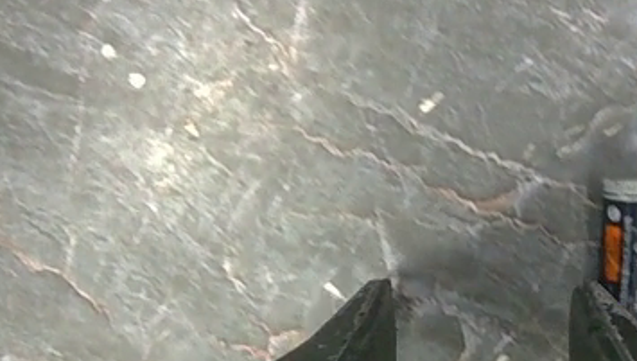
the spot at (630, 282) z-depth ... 5.5 inches
camera depth of the spot at (431, 22) ... 5.8 inches
the spot at (232, 18) depth ... 6.1 inches
